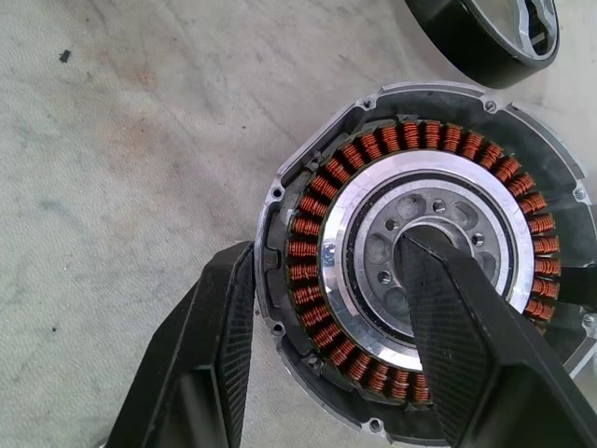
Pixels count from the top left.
The camera's distance to the rotor near (486, 36) comes out to 5.5 inches.
Measured from the camera, the spot at (367, 254) is 4.1 inches away.
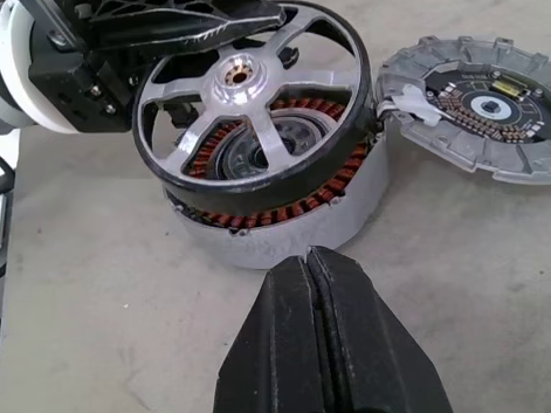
The camera's distance to the ribbed grey lid near (504, 108) comes out to 6.7 inches.
Measured from the camera, the spoked rotor near (248, 108) is 5.7 inches away.
